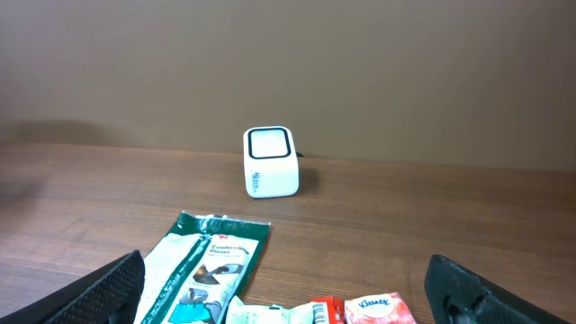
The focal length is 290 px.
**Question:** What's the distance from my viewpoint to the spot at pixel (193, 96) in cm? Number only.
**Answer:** 63.9

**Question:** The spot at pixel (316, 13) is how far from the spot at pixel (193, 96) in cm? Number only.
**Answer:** 31.0

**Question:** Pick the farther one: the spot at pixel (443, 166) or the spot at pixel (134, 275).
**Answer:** spot at pixel (443, 166)

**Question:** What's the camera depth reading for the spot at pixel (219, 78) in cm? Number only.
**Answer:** 60.8

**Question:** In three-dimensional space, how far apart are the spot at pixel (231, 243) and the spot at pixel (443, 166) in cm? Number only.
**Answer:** 45.1

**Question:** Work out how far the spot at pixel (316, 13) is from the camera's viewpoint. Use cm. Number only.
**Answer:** 51.9

